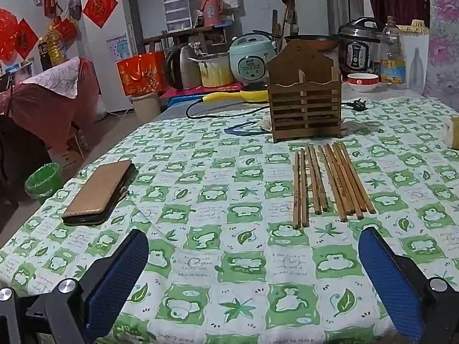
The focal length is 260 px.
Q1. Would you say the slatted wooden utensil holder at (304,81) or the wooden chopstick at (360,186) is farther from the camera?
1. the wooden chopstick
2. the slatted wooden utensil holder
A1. 2

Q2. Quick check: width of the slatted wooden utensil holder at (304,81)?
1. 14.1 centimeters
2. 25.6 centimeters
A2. 1

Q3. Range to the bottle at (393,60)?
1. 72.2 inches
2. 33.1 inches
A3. 2

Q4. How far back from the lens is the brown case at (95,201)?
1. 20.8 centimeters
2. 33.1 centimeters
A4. 2

